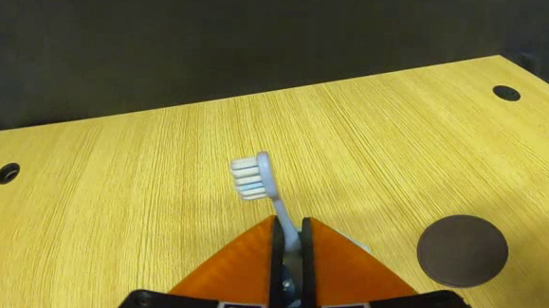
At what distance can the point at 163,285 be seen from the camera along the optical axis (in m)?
0.245

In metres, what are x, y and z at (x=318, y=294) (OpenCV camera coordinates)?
(0.013, 0.054, 0.092)

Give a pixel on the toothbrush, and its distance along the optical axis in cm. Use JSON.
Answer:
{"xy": [265, 187], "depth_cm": 13.7}

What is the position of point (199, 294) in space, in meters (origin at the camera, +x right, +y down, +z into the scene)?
(-0.025, 0.055, 0.091)

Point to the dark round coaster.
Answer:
(462, 250)

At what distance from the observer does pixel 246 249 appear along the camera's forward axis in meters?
0.123

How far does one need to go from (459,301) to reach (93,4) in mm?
436

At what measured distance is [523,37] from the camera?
0.412 m

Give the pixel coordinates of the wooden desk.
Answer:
[113,201]

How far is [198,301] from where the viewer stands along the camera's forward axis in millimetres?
82

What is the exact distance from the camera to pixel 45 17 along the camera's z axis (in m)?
0.280

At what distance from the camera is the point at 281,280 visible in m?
0.102

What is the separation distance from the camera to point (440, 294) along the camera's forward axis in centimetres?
7.6

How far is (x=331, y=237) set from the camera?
134 mm
